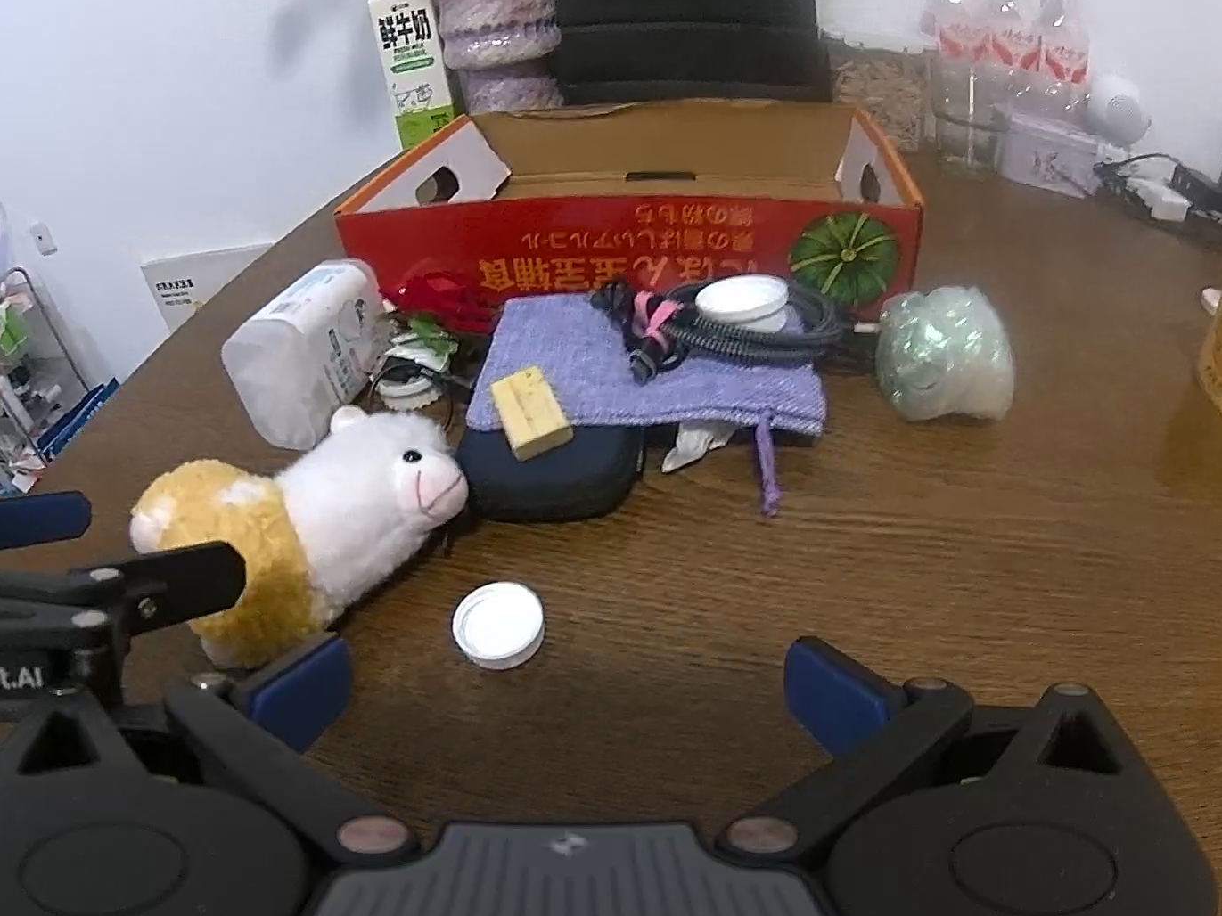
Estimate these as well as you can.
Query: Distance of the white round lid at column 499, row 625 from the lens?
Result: about 21.7cm
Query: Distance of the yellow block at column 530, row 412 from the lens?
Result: about 24.0cm
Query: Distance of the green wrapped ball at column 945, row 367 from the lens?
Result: about 23.7cm
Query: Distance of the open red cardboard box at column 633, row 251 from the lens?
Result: about 33.3cm
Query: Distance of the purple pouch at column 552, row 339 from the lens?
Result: about 28.8cm
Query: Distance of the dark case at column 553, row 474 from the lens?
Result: about 24.0cm
